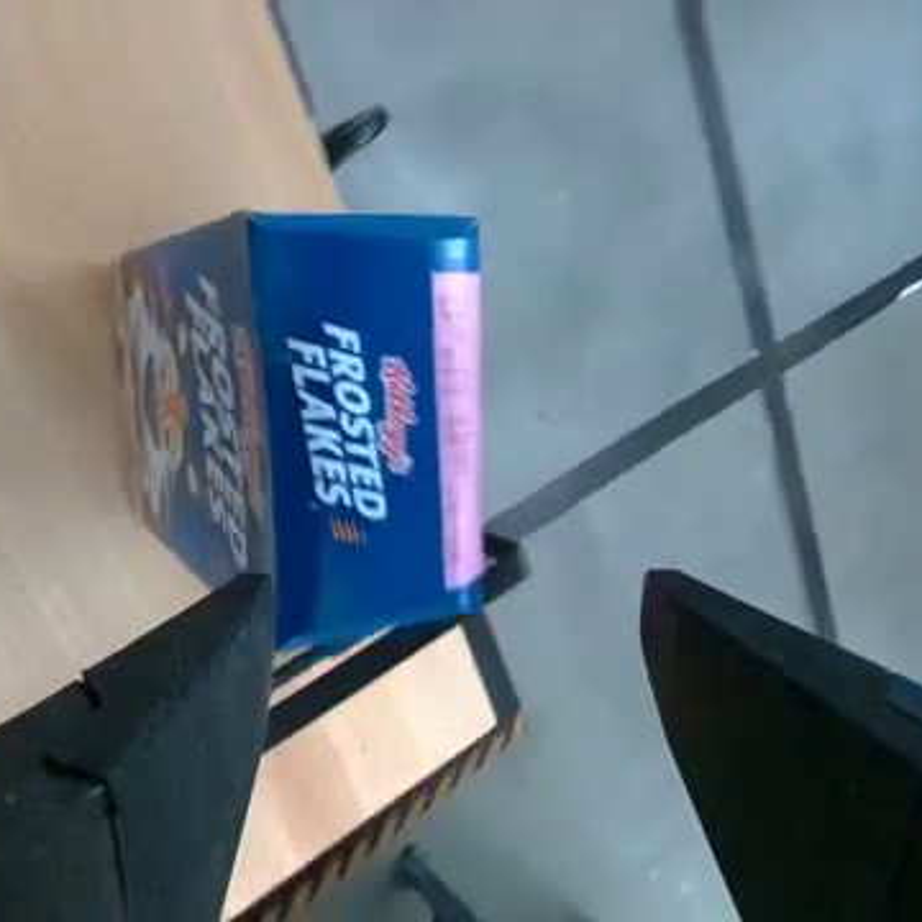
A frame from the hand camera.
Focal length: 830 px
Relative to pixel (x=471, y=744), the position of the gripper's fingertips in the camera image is higher.
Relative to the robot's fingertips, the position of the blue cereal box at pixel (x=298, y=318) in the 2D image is higher.
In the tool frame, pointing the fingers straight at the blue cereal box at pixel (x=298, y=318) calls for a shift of 1.0 inches to the left and 1.2 inches up.
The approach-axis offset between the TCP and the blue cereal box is 1.3 inches.
